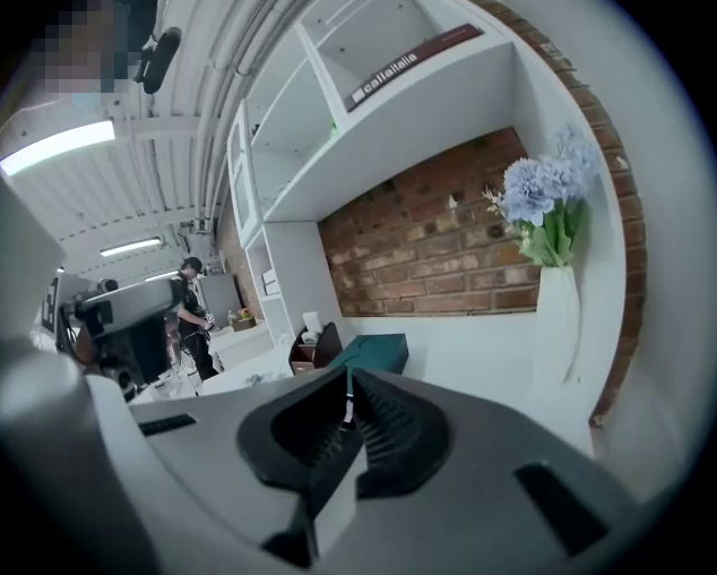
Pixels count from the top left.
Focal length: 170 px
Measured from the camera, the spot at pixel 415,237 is 513 millimetres away.
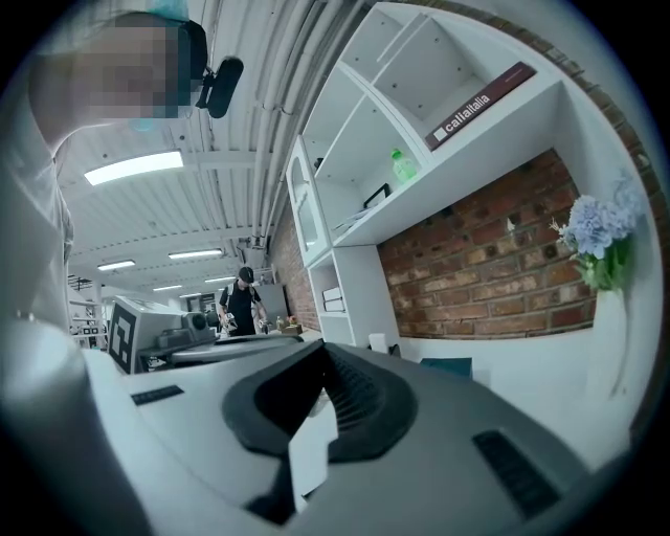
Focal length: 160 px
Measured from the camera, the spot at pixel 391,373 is 65 millimetres away.
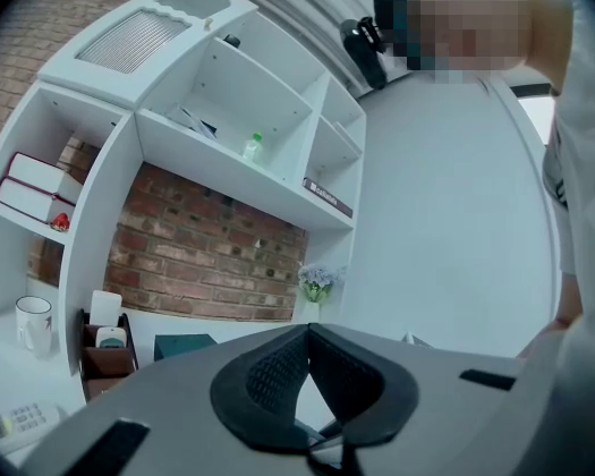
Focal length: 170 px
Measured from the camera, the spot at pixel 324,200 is 516 millimetres away.
